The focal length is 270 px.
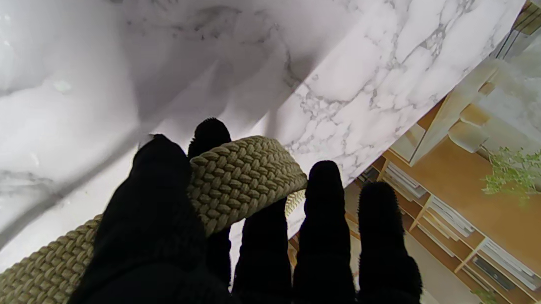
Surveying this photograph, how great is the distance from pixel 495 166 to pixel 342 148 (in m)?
0.547

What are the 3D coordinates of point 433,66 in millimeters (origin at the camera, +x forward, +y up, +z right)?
(315, 98, 186)

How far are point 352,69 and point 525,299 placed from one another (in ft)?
2.008

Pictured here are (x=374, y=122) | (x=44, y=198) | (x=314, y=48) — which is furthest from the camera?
(x=374, y=122)

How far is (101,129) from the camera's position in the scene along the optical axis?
11.0 centimetres

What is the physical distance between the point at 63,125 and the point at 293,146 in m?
0.165

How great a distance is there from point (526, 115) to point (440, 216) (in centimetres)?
32.7

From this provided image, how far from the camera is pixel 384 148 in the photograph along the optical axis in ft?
1.455

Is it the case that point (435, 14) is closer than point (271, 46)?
No

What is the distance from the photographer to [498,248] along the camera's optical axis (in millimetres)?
560

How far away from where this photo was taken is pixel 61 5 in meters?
0.075

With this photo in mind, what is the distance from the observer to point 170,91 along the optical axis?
118mm

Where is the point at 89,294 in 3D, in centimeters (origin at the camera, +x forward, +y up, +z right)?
(4.9, -2.7, -3.4)

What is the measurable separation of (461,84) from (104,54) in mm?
872

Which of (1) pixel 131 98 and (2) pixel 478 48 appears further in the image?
(2) pixel 478 48

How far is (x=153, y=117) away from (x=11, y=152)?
5.1 centimetres

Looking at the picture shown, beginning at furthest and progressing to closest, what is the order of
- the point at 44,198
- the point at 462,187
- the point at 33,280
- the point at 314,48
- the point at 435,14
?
the point at 462,187 → the point at 435,14 → the point at 314,48 → the point at 44,198 → the point at 33,280

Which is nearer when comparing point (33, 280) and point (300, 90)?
point (33, 280)

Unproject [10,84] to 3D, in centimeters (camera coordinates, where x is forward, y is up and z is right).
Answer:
(8.0, 2.1, -8.0)

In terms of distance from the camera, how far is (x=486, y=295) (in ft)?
1.731

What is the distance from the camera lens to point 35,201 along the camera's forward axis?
113 mm

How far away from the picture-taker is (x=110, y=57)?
0.093 m

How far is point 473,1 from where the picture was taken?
0.259 m
